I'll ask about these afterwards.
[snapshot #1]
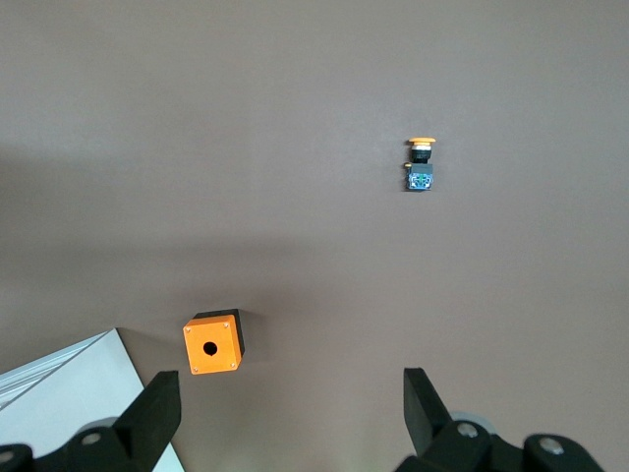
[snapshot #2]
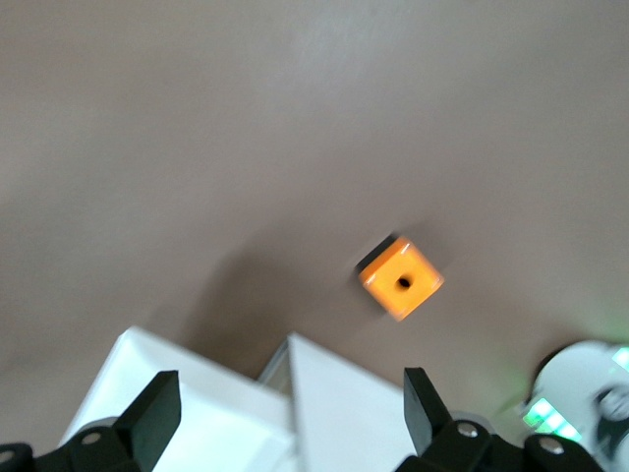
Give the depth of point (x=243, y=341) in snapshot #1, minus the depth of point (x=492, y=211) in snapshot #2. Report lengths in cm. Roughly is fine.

9

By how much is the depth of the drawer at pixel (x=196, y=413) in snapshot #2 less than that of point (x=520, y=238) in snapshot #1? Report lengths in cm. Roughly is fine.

19

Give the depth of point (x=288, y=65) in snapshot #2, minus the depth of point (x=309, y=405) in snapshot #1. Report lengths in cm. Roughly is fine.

-18

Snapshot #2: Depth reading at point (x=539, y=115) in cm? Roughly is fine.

51

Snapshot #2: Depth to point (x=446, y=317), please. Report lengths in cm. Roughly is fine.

58

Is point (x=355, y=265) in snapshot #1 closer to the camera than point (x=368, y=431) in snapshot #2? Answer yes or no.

No

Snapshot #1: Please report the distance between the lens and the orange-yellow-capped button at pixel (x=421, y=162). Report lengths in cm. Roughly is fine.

57

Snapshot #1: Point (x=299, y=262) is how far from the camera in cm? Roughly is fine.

61

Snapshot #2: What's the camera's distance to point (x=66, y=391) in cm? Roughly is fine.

55

